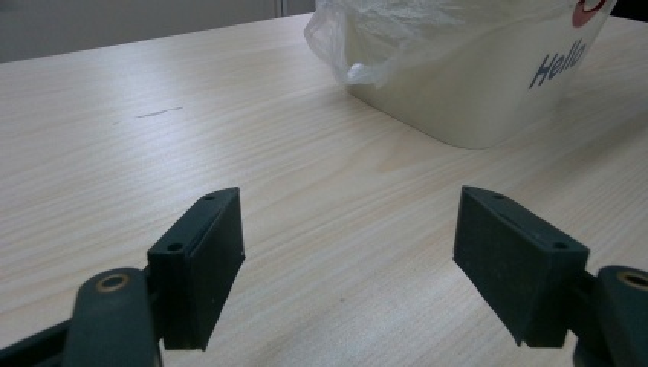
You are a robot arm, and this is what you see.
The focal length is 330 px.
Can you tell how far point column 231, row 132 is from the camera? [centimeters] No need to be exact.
24cm
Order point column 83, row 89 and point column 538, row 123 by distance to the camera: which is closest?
point column 538, row 123
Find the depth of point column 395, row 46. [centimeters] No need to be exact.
23cm
